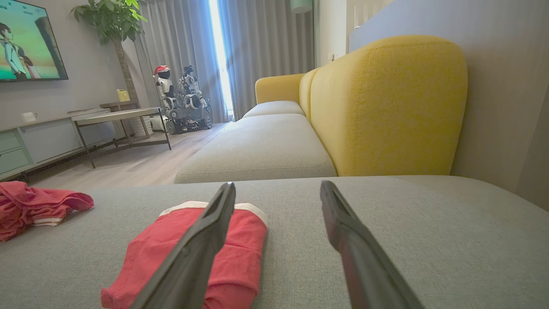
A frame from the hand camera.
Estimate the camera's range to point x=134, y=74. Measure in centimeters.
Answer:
Roughly 331.6 cm
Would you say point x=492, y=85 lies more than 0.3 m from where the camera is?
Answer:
Yes
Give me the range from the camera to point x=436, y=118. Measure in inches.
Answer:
Roughly 21.0 in
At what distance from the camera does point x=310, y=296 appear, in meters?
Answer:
Roughly 0.213 m
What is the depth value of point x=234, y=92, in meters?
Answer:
Roughly 3.707 m
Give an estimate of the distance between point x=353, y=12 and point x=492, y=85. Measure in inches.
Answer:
Roughly 57.6 in
